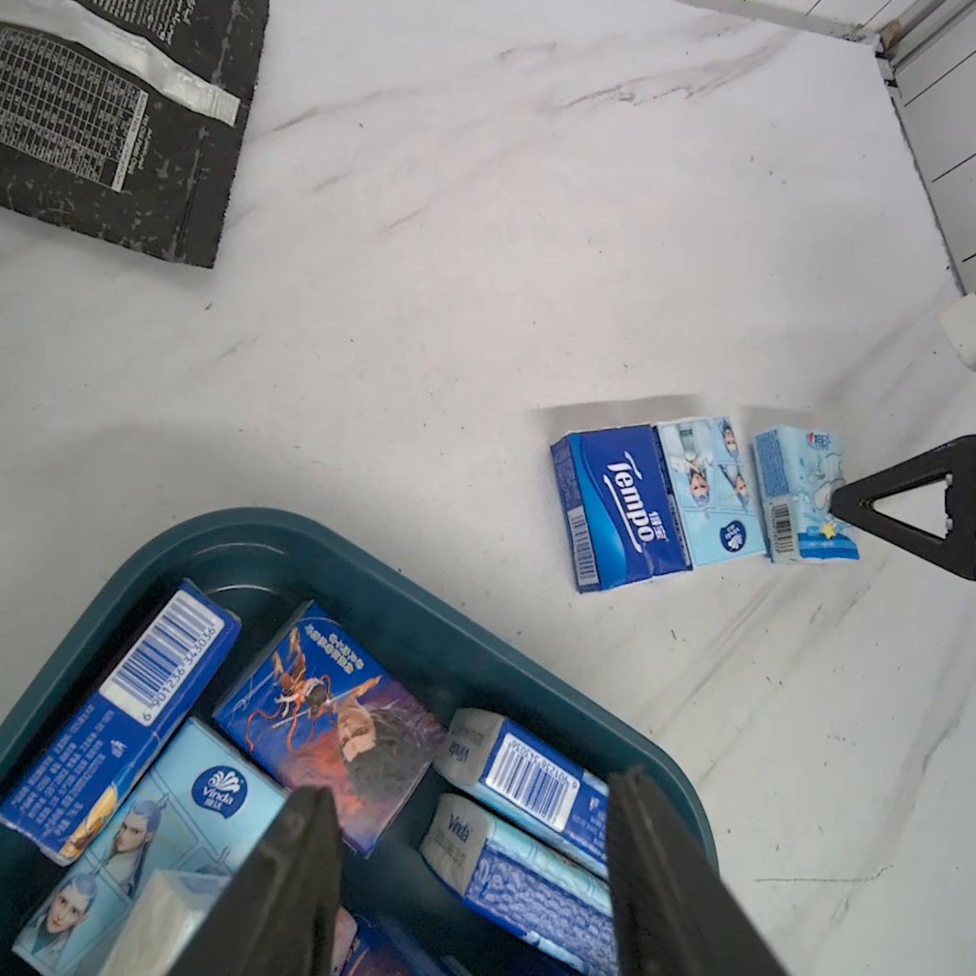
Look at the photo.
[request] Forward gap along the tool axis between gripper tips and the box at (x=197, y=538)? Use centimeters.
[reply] 11.1
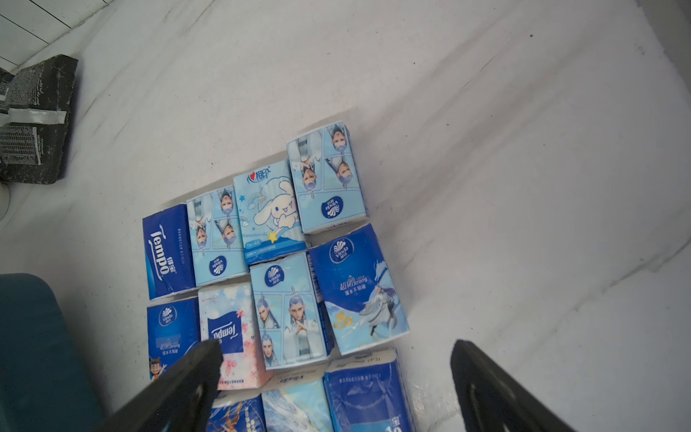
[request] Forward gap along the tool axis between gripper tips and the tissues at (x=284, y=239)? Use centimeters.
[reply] 10.0
